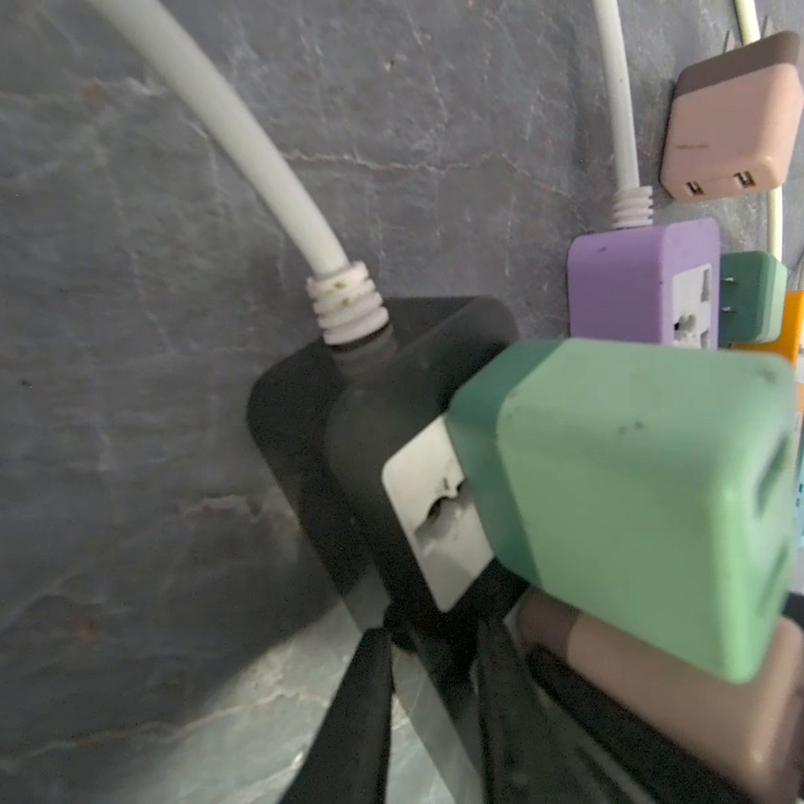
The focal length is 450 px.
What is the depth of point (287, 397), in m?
0.080
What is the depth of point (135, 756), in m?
0.084
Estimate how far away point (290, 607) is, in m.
0.101
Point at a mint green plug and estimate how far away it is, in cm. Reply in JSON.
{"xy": [627, 447], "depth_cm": 5.7}
